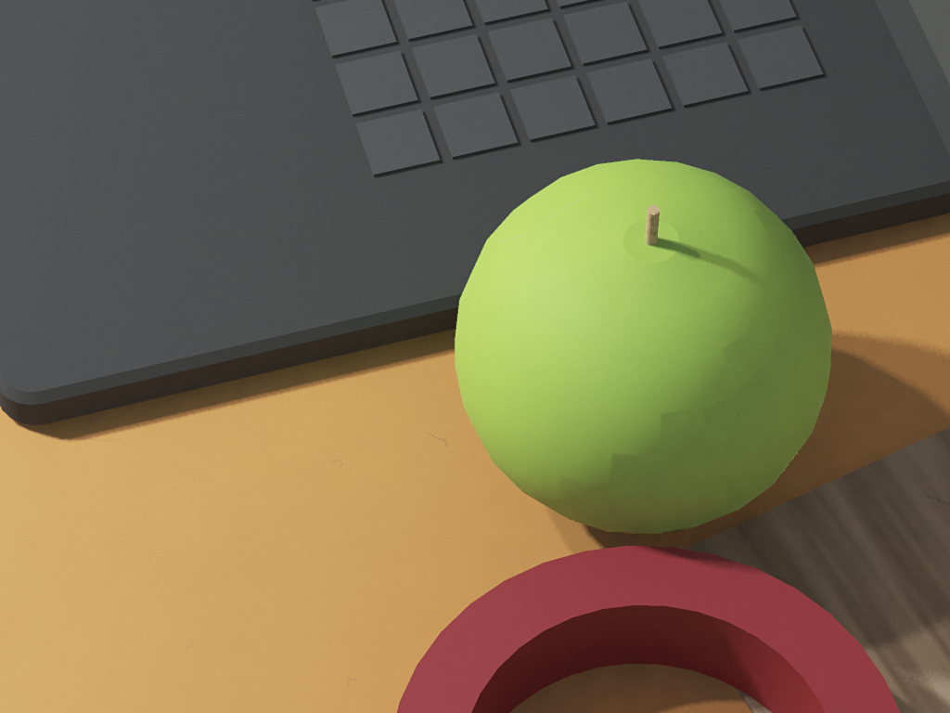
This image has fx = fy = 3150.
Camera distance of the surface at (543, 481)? 65.3 cm
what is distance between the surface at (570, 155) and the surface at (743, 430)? 11.8 cm
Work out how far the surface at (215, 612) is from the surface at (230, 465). 3.8 cm
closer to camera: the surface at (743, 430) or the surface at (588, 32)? the surface at (743, 430)
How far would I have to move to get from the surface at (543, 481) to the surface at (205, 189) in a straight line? 12.6 cm
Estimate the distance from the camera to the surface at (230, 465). 69.9 cm
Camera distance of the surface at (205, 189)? 73.0 cm
